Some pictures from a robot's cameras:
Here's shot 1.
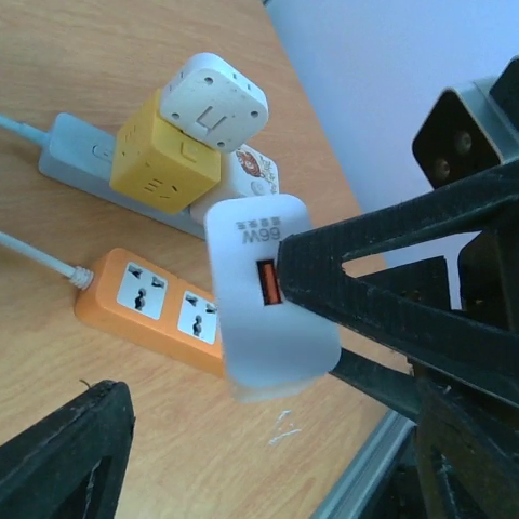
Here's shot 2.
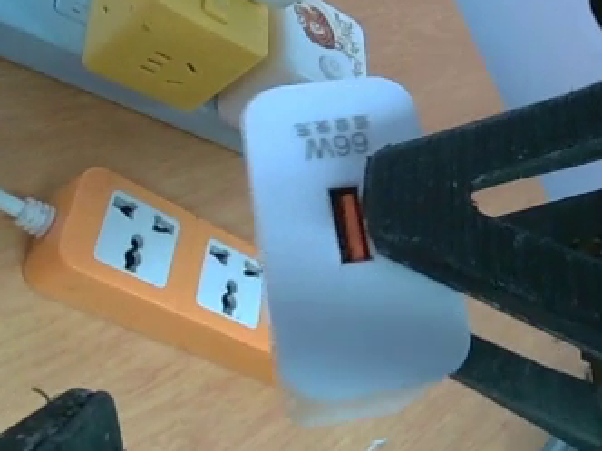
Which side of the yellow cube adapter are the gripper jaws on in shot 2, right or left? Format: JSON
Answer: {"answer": "right"}
